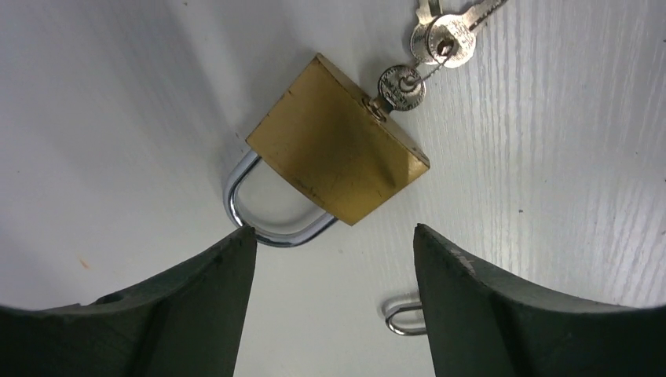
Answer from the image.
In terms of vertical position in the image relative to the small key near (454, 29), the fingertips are further down.
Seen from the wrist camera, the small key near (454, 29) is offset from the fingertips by 46 mm to the right.
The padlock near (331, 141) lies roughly 39 mm from the fingertips.
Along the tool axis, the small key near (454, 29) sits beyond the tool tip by 47 mm.
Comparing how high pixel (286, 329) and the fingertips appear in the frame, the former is lower.
